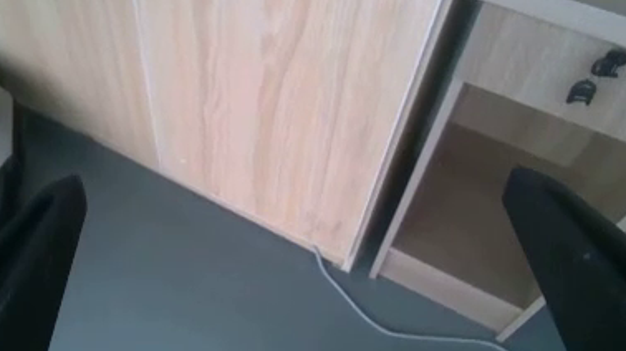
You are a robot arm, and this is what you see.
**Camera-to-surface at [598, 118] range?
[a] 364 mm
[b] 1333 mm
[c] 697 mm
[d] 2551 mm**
[c] 697 mm

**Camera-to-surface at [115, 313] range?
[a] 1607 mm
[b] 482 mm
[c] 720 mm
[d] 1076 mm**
[d] 1076 mm

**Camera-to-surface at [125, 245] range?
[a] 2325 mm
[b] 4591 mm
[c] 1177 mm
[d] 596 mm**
[c] 1177 mm

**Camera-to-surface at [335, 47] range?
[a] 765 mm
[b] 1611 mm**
[a] 765 mm

